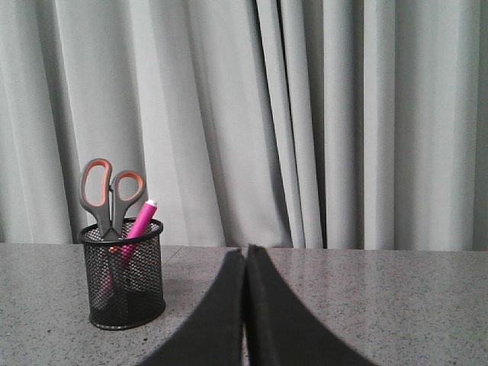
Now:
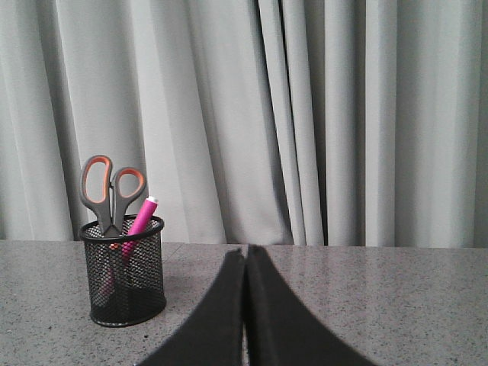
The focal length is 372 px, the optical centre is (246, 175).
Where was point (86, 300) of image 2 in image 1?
[85, 303]
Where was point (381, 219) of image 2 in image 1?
[380, 222]
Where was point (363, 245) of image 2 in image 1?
[362, 248]
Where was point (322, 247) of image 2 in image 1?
[322, 250]
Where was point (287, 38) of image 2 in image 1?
[286, 42]
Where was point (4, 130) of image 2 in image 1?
[4, 133]
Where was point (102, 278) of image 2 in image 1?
[101, 281]
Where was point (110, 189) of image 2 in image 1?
[110, 192]
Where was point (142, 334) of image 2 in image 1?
[142, 337]
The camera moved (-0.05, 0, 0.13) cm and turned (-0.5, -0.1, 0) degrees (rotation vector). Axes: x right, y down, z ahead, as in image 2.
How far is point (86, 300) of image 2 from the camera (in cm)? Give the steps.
Same point in image 1: (85, 303)
Lens distortion: small
With the camera's turn undone = (85, 303) rotated by (0.5, 0.1, 0) degrees = (86, 299)
Disparity in y = 299 - 300 = -1 px, too small to triangulate
Depth by eye ~ 45.0 cm
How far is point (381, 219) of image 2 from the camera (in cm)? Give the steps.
Same point in image 1: (380, 222)
Lens distortion: small
With the camera's turn undone = (380, 222) rotated by (0.5, 0.1, 0) degrees = (381, 219)
Disparity in x = 381 - 381 = 0 px, too small to triangulate
Depth by eye ~ 58.8 cm
